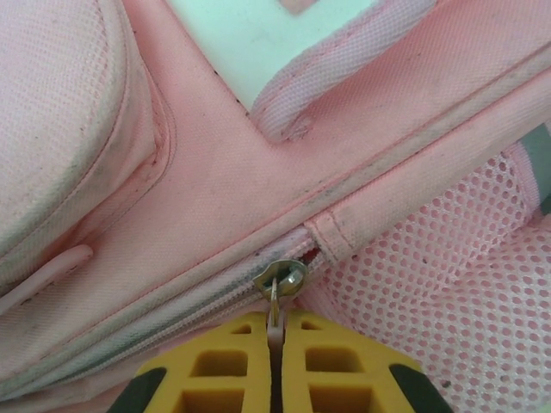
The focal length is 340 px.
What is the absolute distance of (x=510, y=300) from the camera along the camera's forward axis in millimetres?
87

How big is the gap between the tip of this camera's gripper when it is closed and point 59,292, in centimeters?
6.2

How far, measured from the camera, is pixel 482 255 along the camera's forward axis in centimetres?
9.3

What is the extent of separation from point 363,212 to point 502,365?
0.055 meters

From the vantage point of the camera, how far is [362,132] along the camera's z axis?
8.2cm

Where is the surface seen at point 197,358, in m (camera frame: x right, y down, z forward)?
(-0.015, 0.032, 0.069)

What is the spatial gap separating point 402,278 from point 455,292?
0.052ft

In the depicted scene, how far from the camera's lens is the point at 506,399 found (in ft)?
0.273

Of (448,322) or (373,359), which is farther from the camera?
(448,322)

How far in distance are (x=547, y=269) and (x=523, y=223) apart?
0.013 meters

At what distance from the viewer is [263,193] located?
8.3 cm

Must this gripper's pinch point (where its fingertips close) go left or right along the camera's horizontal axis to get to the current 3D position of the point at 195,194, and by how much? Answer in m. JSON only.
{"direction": "left", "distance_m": 0.021}

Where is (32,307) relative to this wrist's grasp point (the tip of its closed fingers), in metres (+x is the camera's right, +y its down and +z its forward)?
(-0.070, -0.005, 0.002)

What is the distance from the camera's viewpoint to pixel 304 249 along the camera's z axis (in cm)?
7.9

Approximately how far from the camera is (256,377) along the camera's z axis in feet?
0.202

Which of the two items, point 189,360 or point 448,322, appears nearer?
point 189,360

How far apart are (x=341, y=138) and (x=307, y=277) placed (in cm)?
3.5

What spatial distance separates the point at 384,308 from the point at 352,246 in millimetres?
26

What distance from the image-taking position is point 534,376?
83mm

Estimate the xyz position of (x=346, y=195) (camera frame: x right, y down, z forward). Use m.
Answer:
(0.018, -0.002, 0.079)

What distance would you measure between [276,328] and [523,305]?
65 mm

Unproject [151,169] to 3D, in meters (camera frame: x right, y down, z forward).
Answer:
(-0.033, -0.010, 0.093)

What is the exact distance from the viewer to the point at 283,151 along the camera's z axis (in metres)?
0.084
